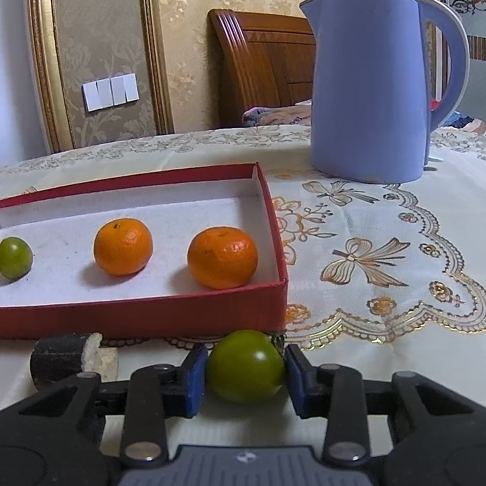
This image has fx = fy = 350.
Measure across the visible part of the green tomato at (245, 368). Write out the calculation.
True size ≈ 2.9 cm
Edge pixels: (244, 403), (247, 329)
Size in the image = √((247 - 244)² + (403 - 329)²) = 74 px
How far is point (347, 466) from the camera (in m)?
0.054
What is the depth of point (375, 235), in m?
0.265
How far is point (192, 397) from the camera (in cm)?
9.6
